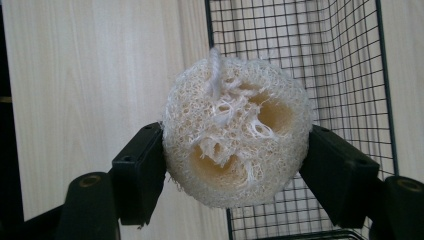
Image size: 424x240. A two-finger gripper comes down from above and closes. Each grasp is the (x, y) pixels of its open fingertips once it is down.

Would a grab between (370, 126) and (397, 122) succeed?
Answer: Yes

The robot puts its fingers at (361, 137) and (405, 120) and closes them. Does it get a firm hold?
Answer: Yes

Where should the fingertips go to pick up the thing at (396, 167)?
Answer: [[370, 124], [396, 119]]

